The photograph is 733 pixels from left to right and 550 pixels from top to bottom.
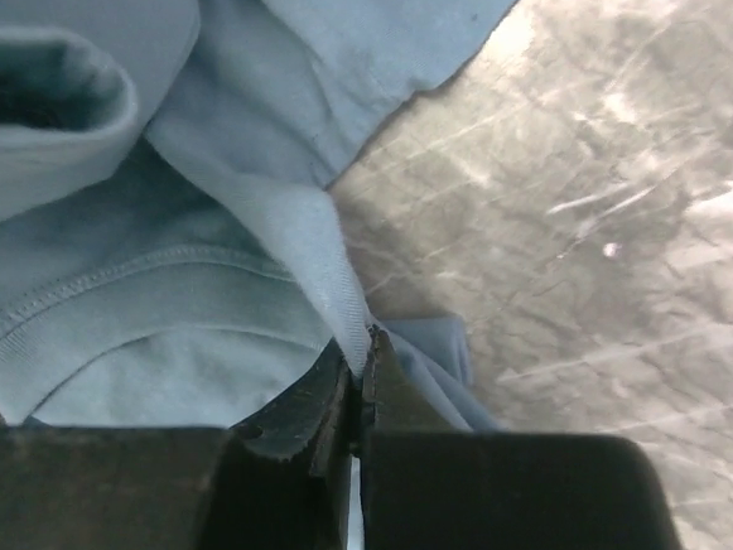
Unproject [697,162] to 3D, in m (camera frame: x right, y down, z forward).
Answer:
(0.097, -0.033, 0.143)

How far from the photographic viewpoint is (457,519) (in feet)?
0.10

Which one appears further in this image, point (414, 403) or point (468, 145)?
point (468, 145)

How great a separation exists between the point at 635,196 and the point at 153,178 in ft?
0.50

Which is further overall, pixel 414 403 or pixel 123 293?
pixel 123 293

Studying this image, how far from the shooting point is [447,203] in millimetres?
165

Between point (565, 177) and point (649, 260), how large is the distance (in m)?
0.04

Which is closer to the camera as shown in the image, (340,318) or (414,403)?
(414,403)

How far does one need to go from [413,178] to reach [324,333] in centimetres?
5.9

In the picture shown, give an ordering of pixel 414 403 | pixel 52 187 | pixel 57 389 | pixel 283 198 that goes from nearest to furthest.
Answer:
pixel 414 403
pixel 52 187
pixel 283 198
pixel 57 389

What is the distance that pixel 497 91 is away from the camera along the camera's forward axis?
0.15m

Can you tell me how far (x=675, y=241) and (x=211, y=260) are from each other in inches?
5.82

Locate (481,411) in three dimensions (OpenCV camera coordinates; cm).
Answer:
(4.0, 4.8, 17.3)

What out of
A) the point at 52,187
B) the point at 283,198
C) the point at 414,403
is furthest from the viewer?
the point at 283,198

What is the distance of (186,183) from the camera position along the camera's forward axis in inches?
6.54

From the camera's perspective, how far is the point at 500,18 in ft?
0.47

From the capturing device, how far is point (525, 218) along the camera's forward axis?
0.16 m

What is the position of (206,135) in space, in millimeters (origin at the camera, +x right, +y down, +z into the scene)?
(-50, -44, 158)

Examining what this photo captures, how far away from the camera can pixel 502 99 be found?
0.15 meters

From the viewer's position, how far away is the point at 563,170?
0.501 ft

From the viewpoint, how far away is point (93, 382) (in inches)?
6.43

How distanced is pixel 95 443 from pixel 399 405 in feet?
0.20

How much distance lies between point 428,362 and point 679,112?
10.8 cm
